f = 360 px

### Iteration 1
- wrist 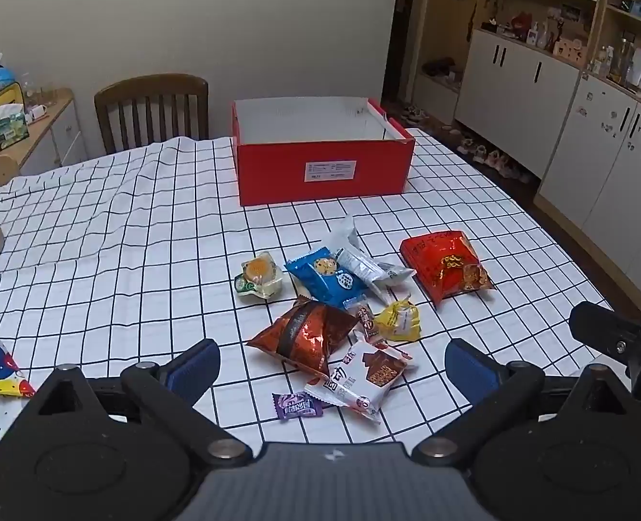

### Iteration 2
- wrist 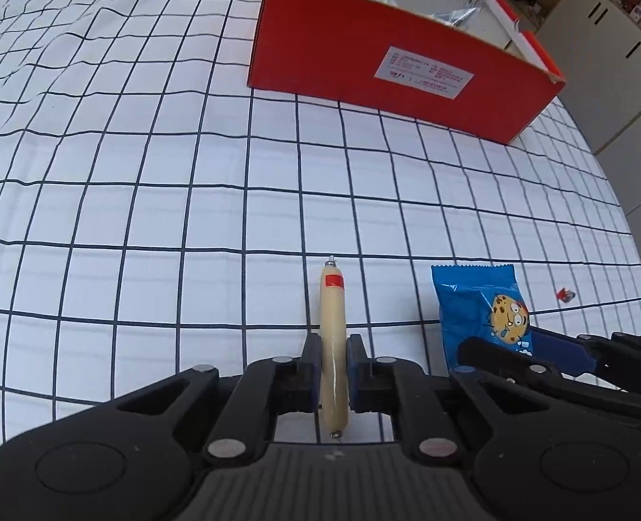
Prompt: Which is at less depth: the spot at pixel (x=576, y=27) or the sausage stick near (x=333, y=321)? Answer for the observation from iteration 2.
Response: The sausage stick near (x=333, y=321)

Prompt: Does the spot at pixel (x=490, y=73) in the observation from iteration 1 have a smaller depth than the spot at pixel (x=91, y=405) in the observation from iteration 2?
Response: No

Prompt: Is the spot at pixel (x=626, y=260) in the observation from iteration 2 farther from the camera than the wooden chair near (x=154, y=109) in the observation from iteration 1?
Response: No

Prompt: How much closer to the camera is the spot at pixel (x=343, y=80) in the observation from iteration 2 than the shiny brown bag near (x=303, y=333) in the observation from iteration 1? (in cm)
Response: 6.1 cm

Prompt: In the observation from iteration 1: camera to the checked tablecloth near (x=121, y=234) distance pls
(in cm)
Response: 48.0 cm

